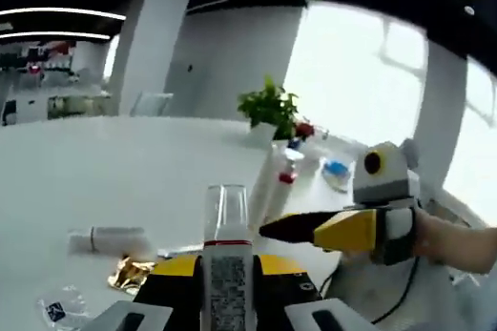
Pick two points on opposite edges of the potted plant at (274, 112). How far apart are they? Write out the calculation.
Actual span ≈ 31.7 cm
Edge pixels: (248, 93), (294, 126)
Span in pixels = sqrt((294 - 248)^2 + (126 - 93)^2) = 57 px
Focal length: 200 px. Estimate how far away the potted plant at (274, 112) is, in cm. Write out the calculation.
Distance = focal length * actual span / span in pixels = 200 * 31.7 / 57 = 111.2 cm
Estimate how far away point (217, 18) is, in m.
2.610
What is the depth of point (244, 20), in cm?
241.2
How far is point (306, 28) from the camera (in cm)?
200.7
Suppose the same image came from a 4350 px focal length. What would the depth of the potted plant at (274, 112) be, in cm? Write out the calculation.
Distance = focal length * actual span / span in pixels = 4350 * 31.7 / 57 = 2419.2 cm
